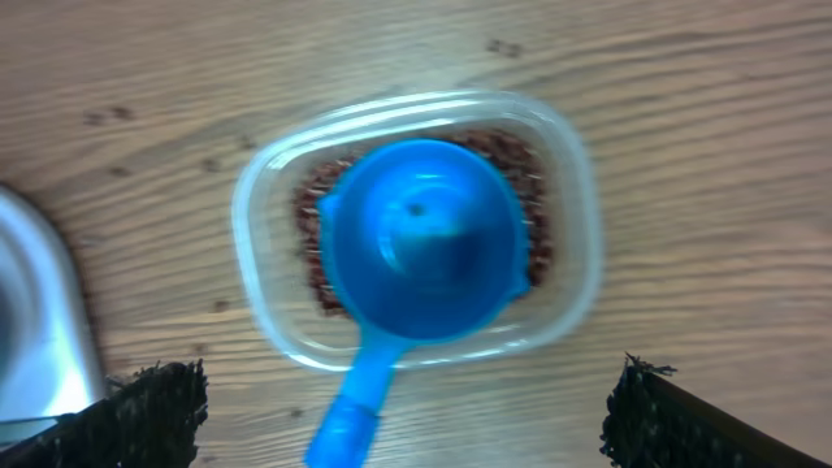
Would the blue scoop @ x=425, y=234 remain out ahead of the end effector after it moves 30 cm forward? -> no
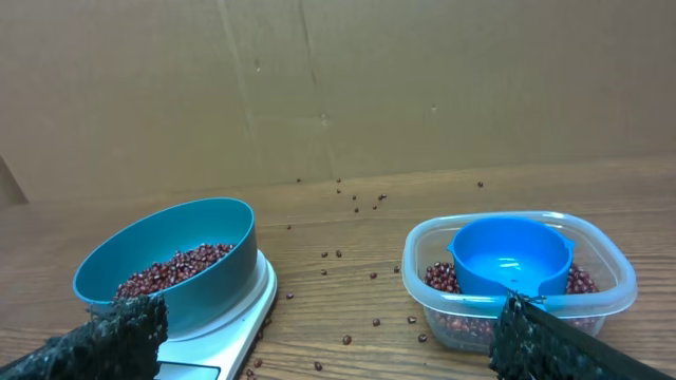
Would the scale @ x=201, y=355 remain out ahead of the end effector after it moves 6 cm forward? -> yes
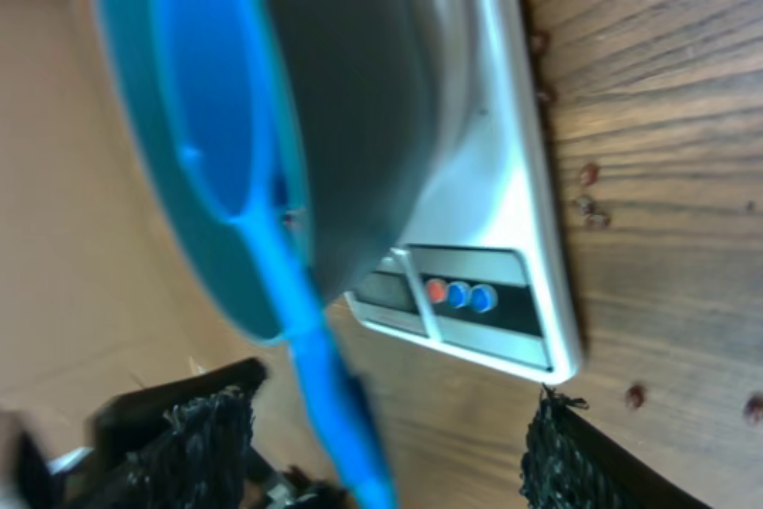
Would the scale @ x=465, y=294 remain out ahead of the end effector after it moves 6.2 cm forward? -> yes
